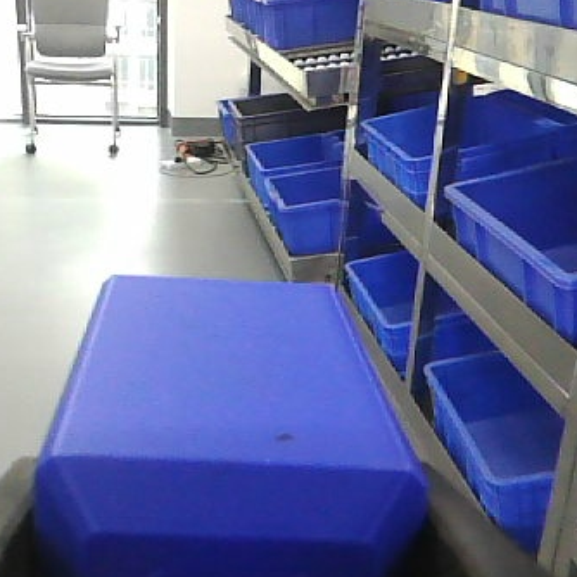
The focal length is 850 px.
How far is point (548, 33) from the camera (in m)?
1.237
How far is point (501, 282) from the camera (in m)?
1.427
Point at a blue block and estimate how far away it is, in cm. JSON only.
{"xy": [228, 424], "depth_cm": 10.8}
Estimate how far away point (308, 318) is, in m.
0.158
